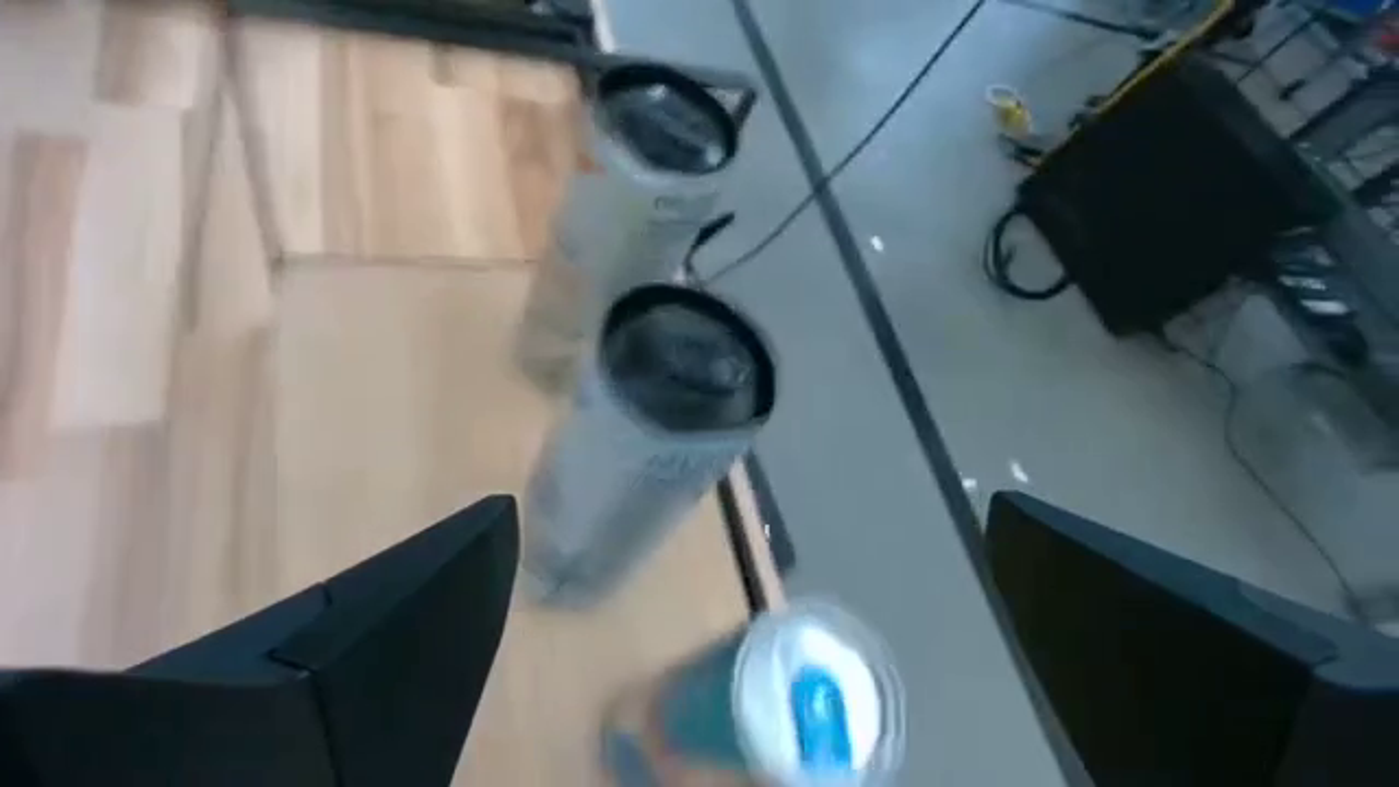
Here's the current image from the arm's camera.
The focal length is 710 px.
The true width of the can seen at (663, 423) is 5 cm.
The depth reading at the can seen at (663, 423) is 19 cm.
